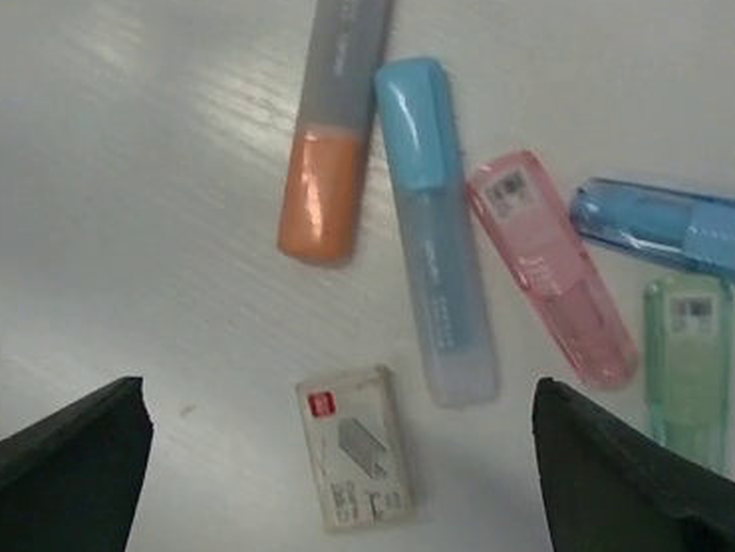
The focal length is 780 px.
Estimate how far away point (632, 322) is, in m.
0.26
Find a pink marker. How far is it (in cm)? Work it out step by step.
Position in the image: (517, 203)
Opposite edges: (493, 163), (623, 384)
Apparent size = √((623 − 493)² + (384 − 163)²) = 256 px
Physical size ≈ 8.5 cm
Distance from the camera = focal length × physical size ÷ apparent size = 780 × 8.5 ÷ 256 = 25.9 cm
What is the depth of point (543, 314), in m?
0.26
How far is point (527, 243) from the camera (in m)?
0.26
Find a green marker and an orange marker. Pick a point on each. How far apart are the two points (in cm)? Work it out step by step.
Green marker: pixel (684, 304), depth ≈ 24.9 cm
Orange marker: pixel (354, 4), depth ≈ 26.1 cm
Difference across the image ≈ 14.6 cm
Depth difference = 26.1 − 24.9 = 1.2 cm
Distance = √(difference across the image² + depth difference²) = √(14.6² + 1.2²) = 14.6 cm
